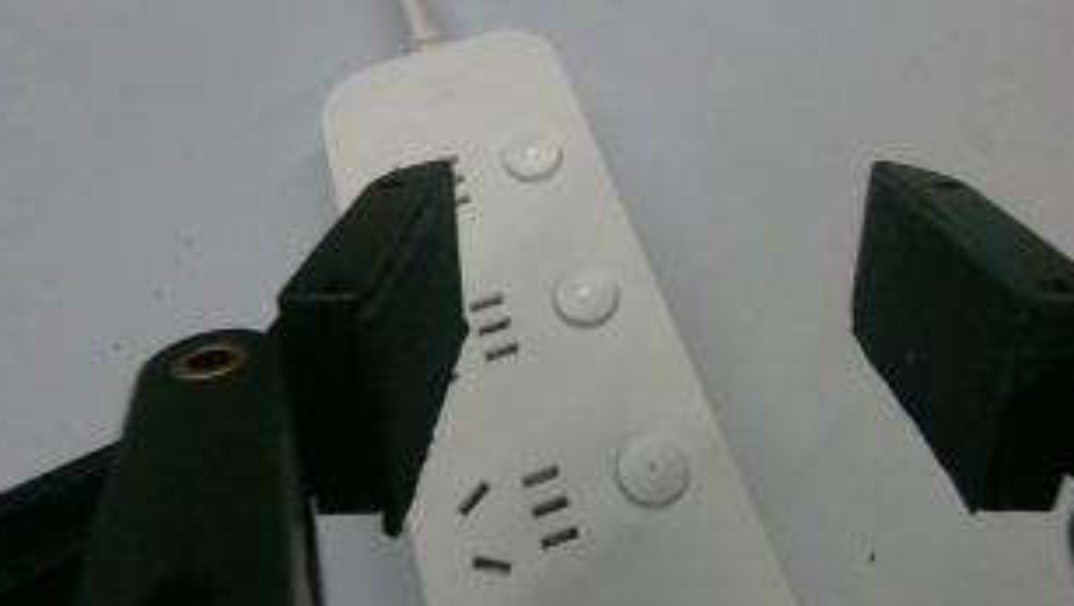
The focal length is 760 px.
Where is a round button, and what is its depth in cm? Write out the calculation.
Position in the image: (652, 464)
Edges: (654, 436), (654, 506)
Size in pixels = 506 - 436 = 70 px
Actual size ≈ 1.4 cm
Distance from the camera = focal length * actual size / size in pixels = 760 * 1.4 / 70 = 15.2 cm
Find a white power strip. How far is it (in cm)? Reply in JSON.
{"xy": [596, 558], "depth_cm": 15.1}
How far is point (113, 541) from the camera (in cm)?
5.4
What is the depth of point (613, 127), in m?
0.24
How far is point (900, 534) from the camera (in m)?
0.18
